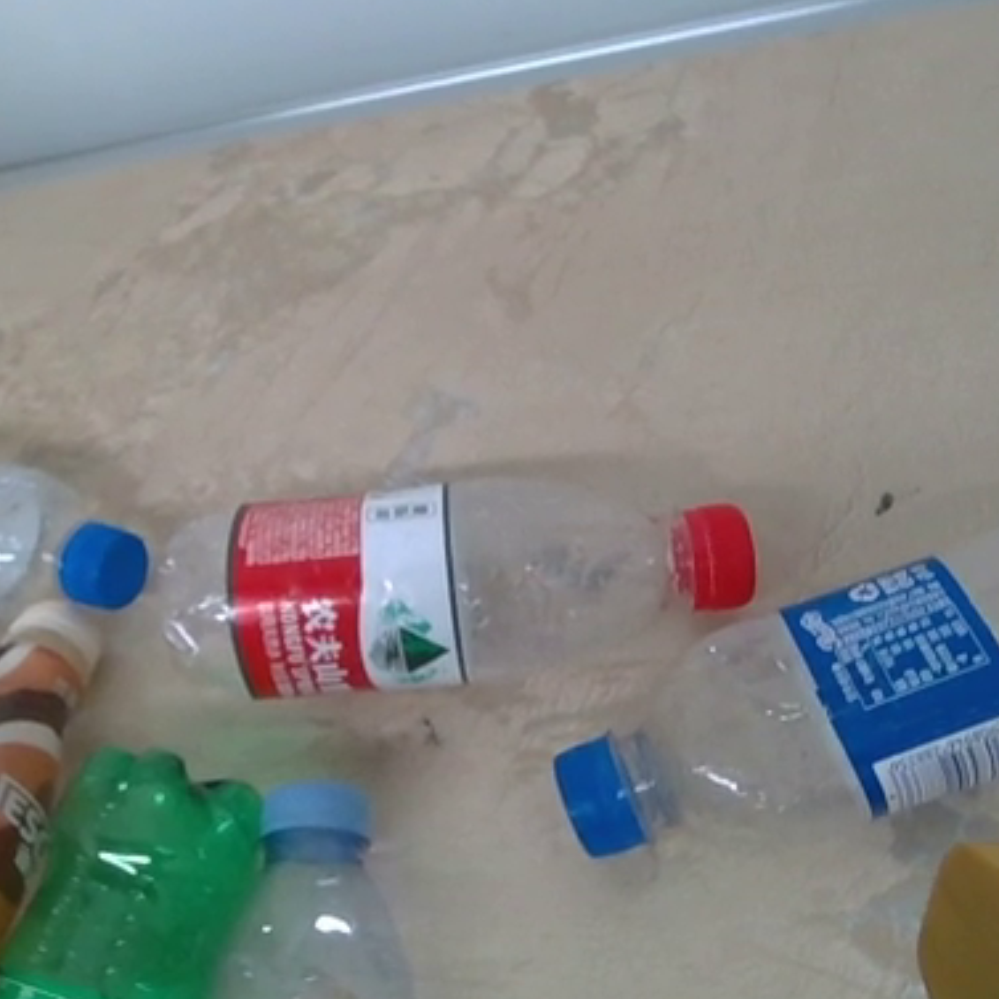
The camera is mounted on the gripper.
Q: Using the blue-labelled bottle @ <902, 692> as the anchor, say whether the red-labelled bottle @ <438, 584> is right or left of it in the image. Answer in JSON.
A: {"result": "left"}
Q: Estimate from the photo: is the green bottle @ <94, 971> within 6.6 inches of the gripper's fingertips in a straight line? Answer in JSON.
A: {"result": false}
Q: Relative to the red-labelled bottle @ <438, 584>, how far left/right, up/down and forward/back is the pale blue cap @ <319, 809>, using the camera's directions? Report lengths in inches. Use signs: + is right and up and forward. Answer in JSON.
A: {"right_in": -1.3, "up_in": -2.5, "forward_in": 0.0}
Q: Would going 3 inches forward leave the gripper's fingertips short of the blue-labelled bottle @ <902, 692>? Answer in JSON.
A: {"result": true}
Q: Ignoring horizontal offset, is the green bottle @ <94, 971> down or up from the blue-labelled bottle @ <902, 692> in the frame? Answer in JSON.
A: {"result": "down"}
